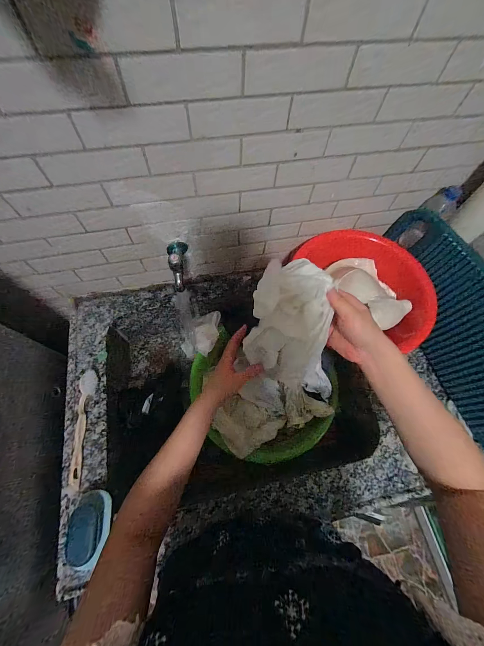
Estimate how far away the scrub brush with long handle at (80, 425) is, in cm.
56.1
